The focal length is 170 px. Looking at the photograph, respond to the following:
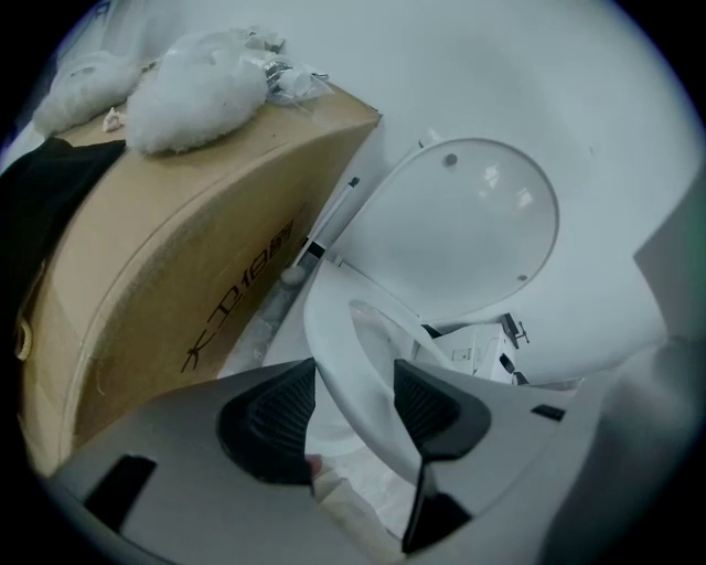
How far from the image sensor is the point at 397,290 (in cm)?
40.8

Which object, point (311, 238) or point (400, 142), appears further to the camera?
point (311, 238)

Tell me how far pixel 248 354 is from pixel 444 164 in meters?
0.78

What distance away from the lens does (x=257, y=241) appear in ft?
0.71

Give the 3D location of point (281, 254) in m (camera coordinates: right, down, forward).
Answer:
(-0.206, -0.078, 0.439)

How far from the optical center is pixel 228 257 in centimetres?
16.3

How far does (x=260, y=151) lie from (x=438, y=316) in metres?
0.49

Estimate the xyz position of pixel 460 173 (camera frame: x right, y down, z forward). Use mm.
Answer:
(144, -149, 183)

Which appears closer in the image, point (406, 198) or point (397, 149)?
point (406, 198)

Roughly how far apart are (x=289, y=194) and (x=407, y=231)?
0.20m

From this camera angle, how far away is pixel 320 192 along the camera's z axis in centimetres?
37.6

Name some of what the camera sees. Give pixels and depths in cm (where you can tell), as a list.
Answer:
- raised lid (452, 232): 25.1 cm
- seat (354, 364)

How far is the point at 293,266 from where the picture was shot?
2.276 ft

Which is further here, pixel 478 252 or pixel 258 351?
pixel 258 351

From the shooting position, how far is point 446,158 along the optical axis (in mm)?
175

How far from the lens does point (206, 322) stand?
191mm

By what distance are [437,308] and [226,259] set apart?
0.45 m

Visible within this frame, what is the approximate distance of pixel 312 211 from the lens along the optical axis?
1.481 feet
